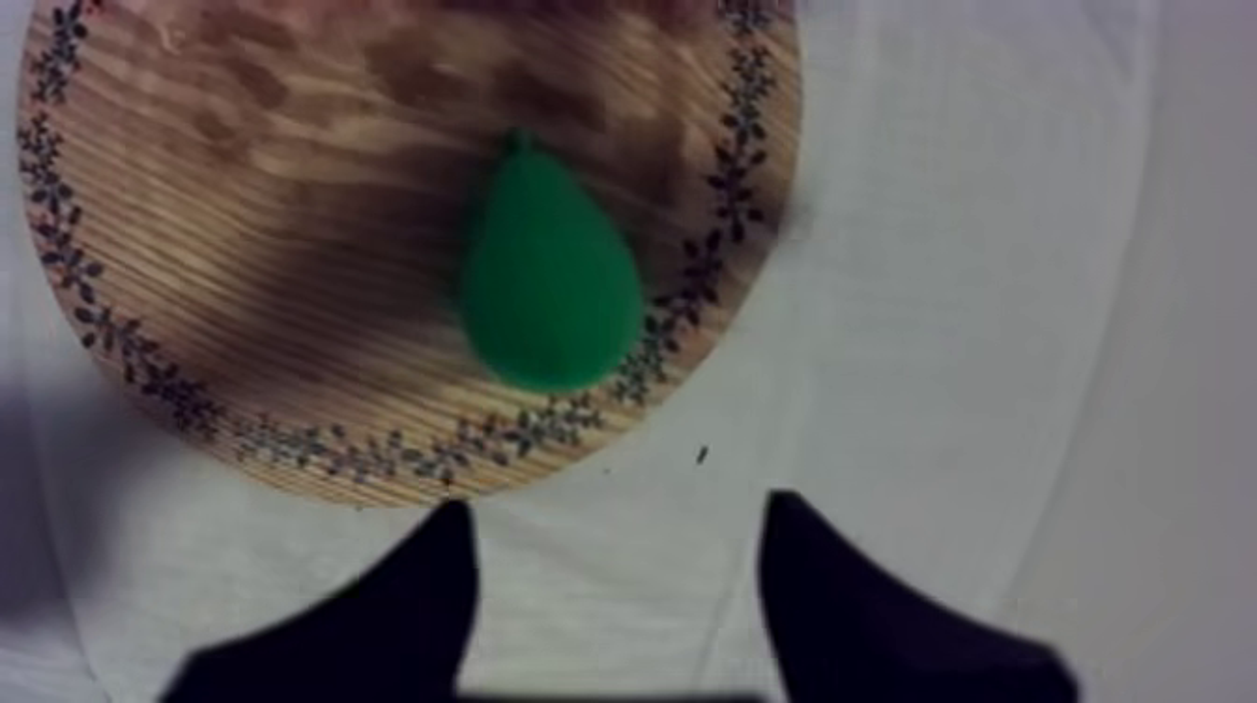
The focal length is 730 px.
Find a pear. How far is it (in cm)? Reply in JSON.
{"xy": [549, 281], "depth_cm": 21.6}
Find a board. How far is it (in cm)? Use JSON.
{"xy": [262, 204], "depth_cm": 23.0}
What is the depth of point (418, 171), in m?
0.24
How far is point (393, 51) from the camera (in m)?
0.23
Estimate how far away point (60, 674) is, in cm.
26.5
